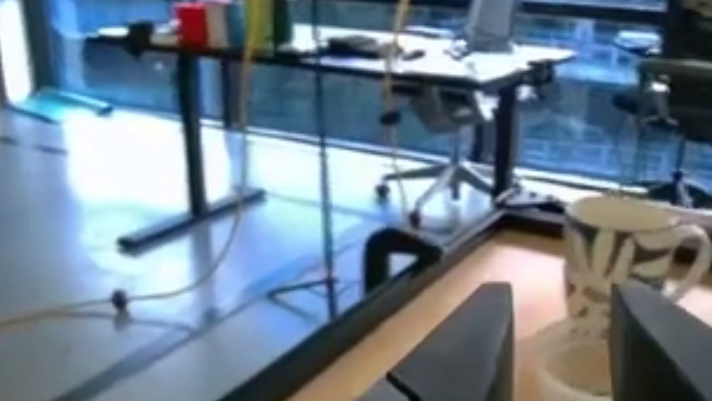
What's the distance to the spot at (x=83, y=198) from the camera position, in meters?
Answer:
3.54 m.
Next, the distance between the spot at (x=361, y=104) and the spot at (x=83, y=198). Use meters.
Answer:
1.32 m.
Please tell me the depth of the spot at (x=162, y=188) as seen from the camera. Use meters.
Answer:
3.65 m.
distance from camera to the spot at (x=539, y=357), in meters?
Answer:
0.48 m.
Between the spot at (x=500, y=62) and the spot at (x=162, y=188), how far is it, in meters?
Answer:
1.90 m.
